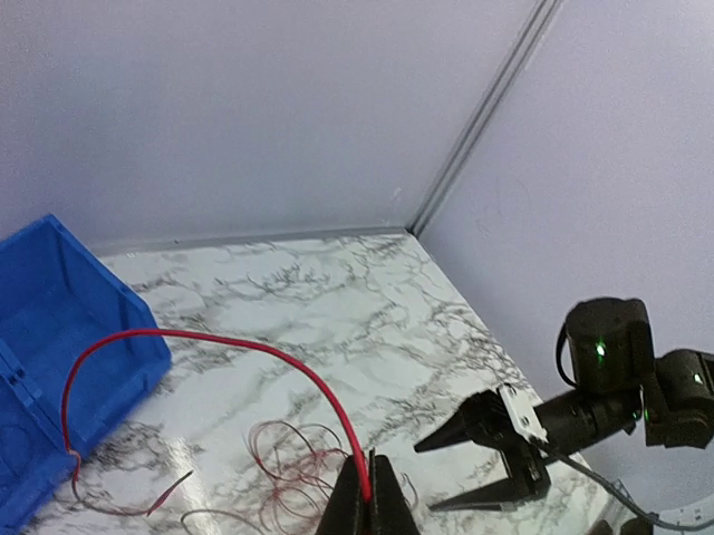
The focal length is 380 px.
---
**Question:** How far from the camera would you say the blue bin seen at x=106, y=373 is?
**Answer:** In this image, the depth of the blue bin seen at x=106, y=373 is roughly 14.3 inches.

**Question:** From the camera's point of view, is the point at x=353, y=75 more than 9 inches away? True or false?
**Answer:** True.

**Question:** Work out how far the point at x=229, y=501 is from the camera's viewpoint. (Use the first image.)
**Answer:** The point at x=229, y=501 appears at a camera distance of 13.1 inches.

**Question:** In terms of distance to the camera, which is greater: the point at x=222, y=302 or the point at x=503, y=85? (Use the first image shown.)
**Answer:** Depth comparison of the point at x=222, y=302 and the point at x=503, y=85: the farther is the point at x=503, y=85.

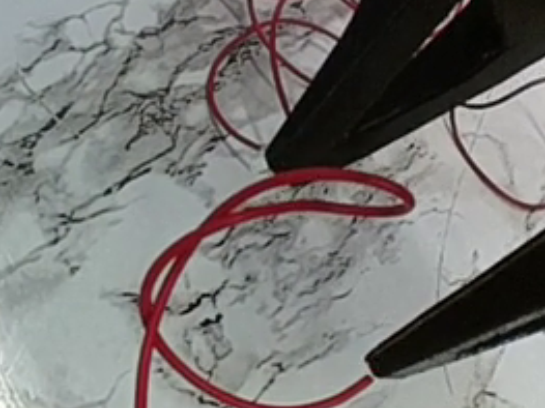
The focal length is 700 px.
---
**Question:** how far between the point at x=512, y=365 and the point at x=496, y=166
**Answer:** Measured point to point, the point at x=512, y=365 and the point at x=496, y=166 are 3.0 inches apart.

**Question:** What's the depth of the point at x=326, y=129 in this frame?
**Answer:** The camera is separated from the point at x=326, y=129 by 5.5 inches.

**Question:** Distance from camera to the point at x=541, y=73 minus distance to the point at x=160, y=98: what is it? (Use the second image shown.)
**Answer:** Behind the point at x=160, y=98, at a greater camera distance, sits the point at x=541, y=73, by 3.4 inches.

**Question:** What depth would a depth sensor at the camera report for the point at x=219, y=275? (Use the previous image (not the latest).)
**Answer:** The depth of the point at x=219, y=275 is 21.5 inches.

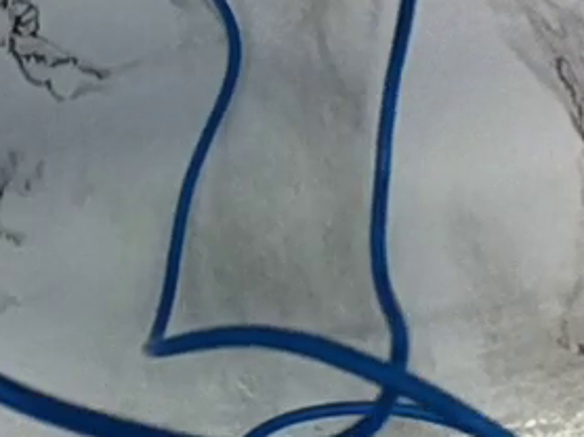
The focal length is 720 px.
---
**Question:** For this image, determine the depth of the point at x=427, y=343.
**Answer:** Along the camera's viewing axis, the point at x=427, y=343 is 4.1 inches out.

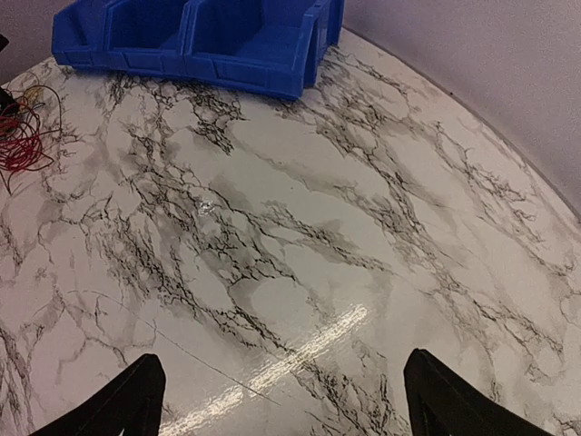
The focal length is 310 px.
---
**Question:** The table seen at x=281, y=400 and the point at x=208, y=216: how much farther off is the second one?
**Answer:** Compared with the table seen at x=281, y=400, the point at x=208, y=216 is farther from the lens by 3.2 inches.

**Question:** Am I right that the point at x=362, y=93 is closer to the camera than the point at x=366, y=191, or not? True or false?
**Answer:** False.

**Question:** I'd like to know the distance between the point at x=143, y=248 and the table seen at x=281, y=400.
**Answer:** In the real scene, the point at x=143, y=248 and the table seen at x=281, y=400 are separated by 6.9 inches, point to point.

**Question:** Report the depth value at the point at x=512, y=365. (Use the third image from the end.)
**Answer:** The distance from the camera to the point at x=512, y=365 is 9.2 inches.

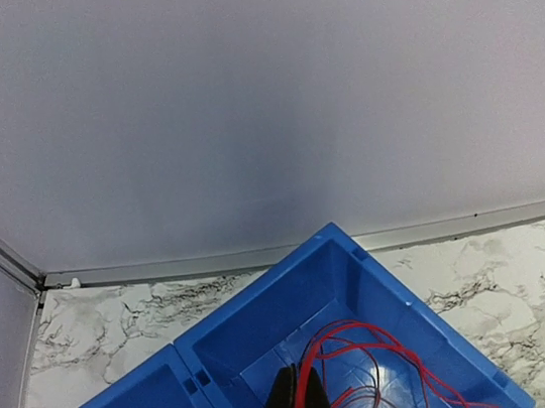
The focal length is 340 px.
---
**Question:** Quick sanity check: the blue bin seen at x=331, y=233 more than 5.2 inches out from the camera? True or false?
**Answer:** True.

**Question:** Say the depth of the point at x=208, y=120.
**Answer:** In this image, the depth of the point at x=208, y=120 is roughly 9.9 inches.

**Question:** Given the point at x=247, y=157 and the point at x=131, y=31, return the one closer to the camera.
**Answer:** Of the point at x=131, y=31 and the point at x=247, y=157, the one nearer the lens is the point at x=131, y=31.

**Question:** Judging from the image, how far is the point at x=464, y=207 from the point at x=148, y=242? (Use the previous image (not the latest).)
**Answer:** Going straight from the point at x=464, y=207 to the point at x=148, y=242 covers 12.3 inches.

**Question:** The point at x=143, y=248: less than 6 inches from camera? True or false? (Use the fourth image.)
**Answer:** False.

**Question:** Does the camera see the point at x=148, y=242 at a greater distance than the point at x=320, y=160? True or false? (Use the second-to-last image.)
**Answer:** False.

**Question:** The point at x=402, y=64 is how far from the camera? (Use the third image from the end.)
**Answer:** Seen from the camera, the point at x=402, y=64 lies at a depth of 4.6 inches.

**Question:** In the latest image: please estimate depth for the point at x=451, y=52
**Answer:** From the lens, the point at x=451, y=52 is about 8.1 inches away.

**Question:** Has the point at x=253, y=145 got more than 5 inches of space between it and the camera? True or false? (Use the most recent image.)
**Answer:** True.

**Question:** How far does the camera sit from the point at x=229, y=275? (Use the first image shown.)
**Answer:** The point at x=229, y=275 has a depth from the camera of 21.9 inches.

